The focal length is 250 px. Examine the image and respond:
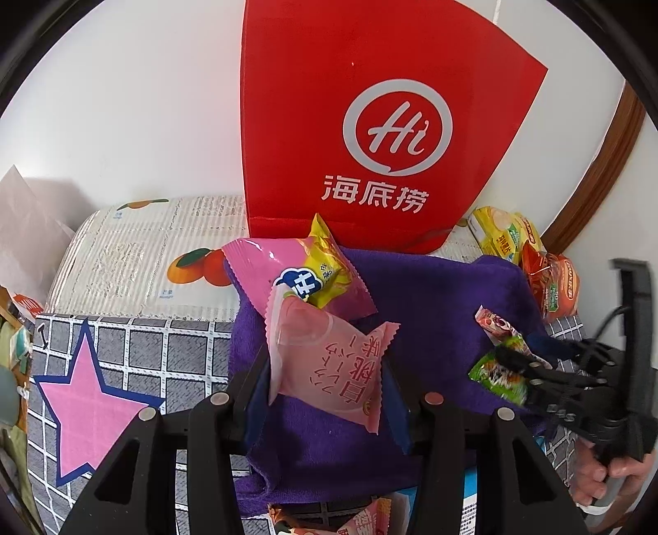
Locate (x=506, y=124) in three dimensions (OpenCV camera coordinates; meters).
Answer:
(0.151, -0.133, 0.137)

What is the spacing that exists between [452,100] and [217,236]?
0.269m

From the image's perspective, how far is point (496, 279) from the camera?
26.9cm

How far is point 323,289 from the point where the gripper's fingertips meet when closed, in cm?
6.3

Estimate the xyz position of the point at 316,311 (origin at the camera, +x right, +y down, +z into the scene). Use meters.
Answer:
(-0.003, 0.011, 0.106)

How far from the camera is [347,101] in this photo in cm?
13.4

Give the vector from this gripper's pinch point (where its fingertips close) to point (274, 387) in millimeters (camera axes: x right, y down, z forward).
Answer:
(-20, 7, -34)

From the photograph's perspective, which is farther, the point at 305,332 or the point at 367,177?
the point at 367,177

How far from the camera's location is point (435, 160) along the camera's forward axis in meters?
0.174

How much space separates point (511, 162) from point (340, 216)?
33.6 centimetres

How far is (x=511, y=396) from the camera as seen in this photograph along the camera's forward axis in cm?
17.8

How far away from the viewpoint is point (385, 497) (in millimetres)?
128

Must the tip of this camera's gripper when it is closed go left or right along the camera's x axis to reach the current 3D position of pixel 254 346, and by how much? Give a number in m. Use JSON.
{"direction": "left", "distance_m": 0.051}

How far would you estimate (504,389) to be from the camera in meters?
0.186

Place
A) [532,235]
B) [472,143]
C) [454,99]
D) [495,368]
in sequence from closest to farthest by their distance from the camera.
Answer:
[454,99]
[472,143]
[495,368]
[532,235]

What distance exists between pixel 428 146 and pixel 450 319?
179mm

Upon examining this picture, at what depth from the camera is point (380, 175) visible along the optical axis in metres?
0.189

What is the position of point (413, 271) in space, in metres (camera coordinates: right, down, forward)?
(0.092, -0.015, 0.251)

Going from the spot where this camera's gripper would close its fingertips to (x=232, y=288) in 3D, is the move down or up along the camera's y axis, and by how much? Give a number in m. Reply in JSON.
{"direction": "up", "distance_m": 0.032}

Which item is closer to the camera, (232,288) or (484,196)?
(232,288)

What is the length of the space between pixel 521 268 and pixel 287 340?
0.359 m

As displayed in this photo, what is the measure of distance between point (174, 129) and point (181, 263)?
0.533 feet

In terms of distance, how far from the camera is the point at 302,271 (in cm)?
17.1

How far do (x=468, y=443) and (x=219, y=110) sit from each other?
332 mm

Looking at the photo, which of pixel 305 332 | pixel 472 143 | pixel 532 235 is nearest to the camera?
pixel 305 332

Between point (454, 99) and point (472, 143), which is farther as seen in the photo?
point (472, 143)

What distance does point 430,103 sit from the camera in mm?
130
